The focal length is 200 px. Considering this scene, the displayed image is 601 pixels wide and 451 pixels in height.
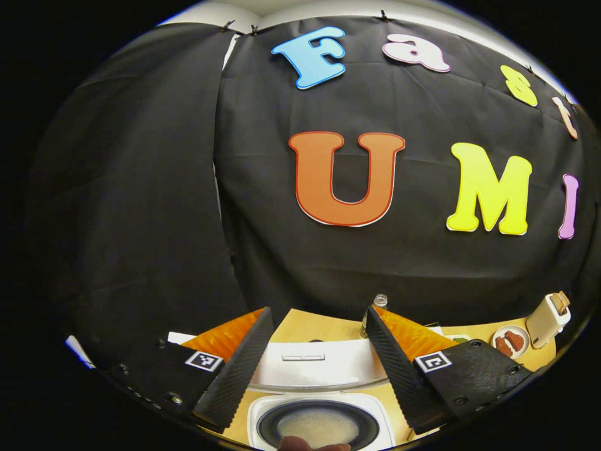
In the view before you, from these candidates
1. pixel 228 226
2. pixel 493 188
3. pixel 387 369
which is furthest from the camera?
pixel 228 226

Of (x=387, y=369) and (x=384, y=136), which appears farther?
(x=384, y=136)

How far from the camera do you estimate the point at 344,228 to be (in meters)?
0.521

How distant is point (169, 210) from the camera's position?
0.462m

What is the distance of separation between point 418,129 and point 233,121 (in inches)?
20.75

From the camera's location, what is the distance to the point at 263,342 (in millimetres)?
117

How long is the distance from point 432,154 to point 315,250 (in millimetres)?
438

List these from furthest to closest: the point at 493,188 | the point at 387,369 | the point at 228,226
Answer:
the point at 228,226 → the point at 493,188 → the point at 387,369

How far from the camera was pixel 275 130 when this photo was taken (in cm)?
50.9

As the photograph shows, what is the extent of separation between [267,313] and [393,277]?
46.8 cm

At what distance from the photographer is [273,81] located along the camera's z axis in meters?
0.463

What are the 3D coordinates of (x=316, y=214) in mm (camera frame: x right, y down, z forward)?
(43, -34, 536)

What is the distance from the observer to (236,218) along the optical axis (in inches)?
24.06

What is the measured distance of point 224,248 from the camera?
0.605 meters

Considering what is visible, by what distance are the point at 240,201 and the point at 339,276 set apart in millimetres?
384

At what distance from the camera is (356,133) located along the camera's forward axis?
1.480 ft

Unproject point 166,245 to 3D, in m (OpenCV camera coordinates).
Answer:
(-0.378, 0.063, 0.467)

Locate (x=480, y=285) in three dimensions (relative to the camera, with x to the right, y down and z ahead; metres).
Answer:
(0.553, 0.219, 0.405)

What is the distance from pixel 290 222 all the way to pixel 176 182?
0.355m

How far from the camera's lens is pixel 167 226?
46.3cm

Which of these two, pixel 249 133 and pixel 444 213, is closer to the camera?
pixel 444 213

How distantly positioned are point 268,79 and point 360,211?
0.552 metres
